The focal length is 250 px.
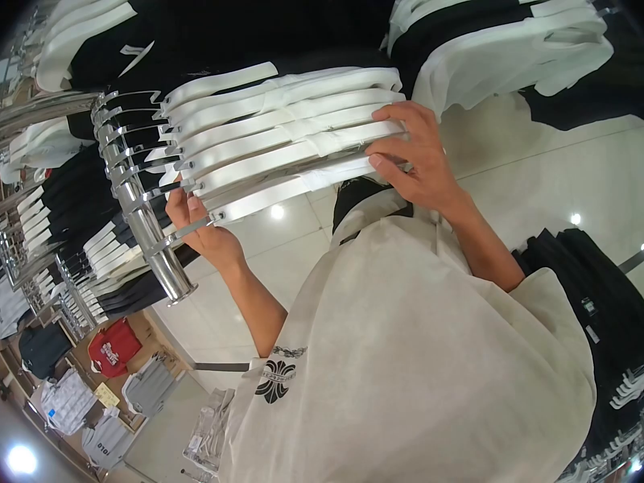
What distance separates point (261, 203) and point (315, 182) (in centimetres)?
6.6

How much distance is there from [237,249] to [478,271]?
336 mm

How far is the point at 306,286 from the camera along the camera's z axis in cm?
36.7

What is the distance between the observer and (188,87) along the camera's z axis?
0.660ft

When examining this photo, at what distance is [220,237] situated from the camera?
0.886ft

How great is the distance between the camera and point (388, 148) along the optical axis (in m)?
0.26

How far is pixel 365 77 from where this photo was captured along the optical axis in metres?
0.25

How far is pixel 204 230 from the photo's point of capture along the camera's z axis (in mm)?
255

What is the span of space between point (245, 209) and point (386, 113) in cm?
19.4

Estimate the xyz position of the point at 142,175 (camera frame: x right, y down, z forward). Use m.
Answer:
(-0.357, -0.136, 0.387)

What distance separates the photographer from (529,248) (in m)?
1.14

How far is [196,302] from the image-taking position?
2208mm

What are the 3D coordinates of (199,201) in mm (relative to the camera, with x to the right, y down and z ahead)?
(-137, -46, 252)

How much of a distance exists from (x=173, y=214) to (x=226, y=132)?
0.372ft

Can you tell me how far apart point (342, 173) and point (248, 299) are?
209 mm

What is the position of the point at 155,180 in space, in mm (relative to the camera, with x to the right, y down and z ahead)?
(-318, -121, 389)

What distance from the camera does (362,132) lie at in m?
0.27
